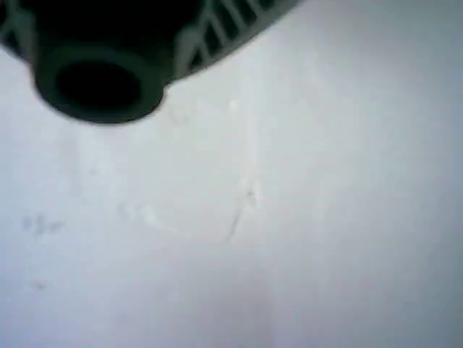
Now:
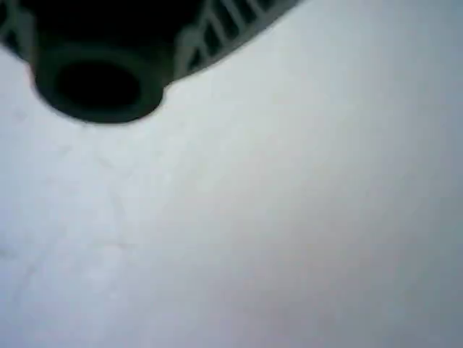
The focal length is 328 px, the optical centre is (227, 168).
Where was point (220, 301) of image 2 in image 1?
[187, 235]
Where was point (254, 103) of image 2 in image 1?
out of view
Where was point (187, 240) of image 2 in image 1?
[131, 181]
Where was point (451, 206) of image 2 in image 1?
[442, 64]
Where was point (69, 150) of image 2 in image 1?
out of view
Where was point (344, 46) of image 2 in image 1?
out of view
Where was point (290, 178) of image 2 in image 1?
[234, 79]
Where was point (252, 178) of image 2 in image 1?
[188, 91]
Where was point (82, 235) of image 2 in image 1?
[15, 204]
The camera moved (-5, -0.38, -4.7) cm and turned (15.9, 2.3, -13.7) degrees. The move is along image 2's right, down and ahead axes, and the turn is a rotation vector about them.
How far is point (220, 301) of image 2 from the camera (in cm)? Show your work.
In image 1: (187, 235)
Lens distortion: small
Without the rotation = (187, 235) rotated by (-15.9, -2.3, 13.7) degrees = (141, 323)
Shift in x = 141 - 220 = -79 px
Pixels from centre = 141 - 227 = -86 px
Depth = (focal length * move right - pixels from centre * move ahead) / shift = (328 * (-5) - (-86) * (-4.7)) / (-79) = (-1640 - 404.2) / (-79) = -2044.2 / (-79) = 25.9 cm
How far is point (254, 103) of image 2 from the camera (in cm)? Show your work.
In image 1: out of view, so can't triangulate
Estimated depth ≈ 27.3 cm
